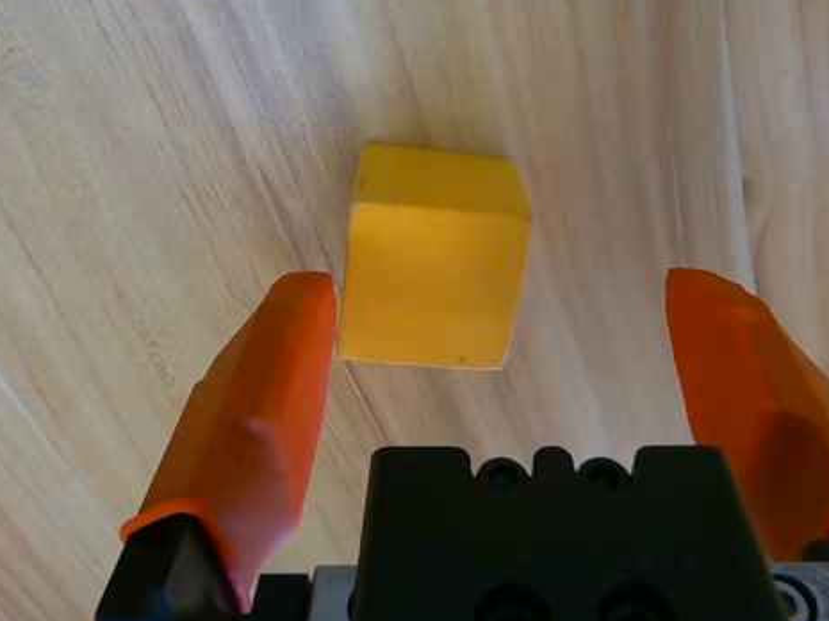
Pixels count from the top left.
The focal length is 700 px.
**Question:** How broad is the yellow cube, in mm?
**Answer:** 39

